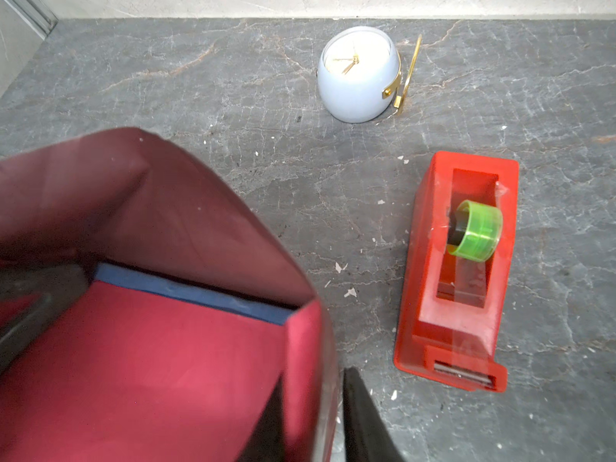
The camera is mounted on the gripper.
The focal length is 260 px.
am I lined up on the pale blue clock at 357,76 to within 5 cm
No
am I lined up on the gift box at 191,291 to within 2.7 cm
No
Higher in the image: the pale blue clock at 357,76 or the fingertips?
The pale blue clock at 357,76
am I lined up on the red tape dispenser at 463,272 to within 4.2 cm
No
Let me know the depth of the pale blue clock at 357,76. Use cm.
26.0 cm
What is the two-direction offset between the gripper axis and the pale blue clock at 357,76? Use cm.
Right 4.0 cm, up 10.1 cm
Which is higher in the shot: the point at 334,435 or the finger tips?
The finger tips
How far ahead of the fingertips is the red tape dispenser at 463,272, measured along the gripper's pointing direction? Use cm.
7.5 cm
